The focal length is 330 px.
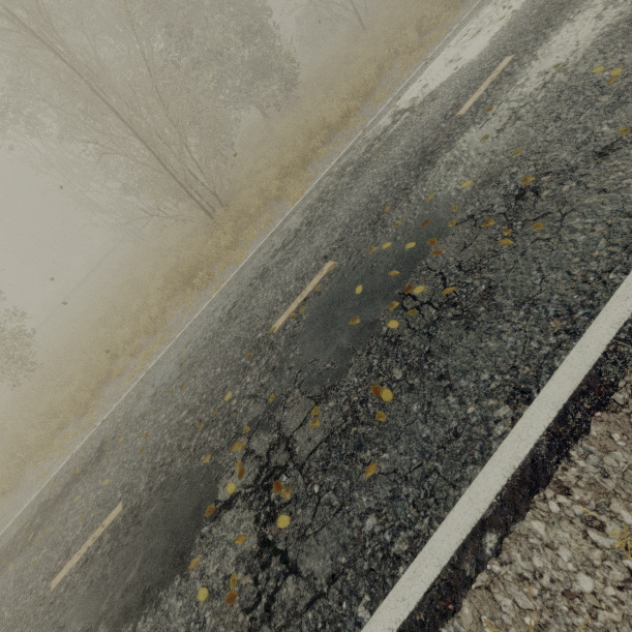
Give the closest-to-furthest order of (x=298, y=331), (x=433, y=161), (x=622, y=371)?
(x=622, y=371), (x=298, y=331), (x=433, y=161)

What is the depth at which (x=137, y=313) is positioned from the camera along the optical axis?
12.6 metres

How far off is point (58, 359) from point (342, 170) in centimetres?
1664

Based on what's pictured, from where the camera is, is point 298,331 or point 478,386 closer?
point 478,386

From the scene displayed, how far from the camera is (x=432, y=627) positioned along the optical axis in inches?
87.3

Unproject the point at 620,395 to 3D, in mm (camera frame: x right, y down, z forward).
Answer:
(2174, 571, 2395)

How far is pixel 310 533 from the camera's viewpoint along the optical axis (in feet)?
9.77

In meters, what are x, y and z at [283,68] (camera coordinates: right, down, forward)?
(-1.65, -12.58, 16.98)

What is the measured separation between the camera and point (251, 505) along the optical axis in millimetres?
3530

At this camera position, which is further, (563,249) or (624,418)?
(563,249)

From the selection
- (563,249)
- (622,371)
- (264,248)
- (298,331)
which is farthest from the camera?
(264,248)

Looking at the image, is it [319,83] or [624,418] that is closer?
[624,418]

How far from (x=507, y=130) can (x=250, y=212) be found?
7911mm

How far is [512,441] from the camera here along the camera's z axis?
252 centimetres

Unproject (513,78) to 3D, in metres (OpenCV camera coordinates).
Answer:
(3.24, -3.90, 5.52)

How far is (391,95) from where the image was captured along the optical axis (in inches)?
383

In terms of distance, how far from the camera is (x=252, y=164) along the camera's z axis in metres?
15.7

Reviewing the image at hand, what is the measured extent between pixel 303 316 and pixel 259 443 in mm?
1940

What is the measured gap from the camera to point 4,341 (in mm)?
13247

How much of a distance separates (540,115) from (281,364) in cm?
488

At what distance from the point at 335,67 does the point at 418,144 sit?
13990mm

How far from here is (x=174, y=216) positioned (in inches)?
493
